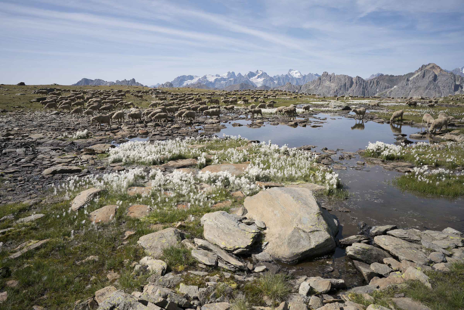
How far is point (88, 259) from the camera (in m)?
3.238
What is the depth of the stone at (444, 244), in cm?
359.3
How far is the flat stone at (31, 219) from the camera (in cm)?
450.5
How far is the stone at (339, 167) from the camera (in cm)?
793.4
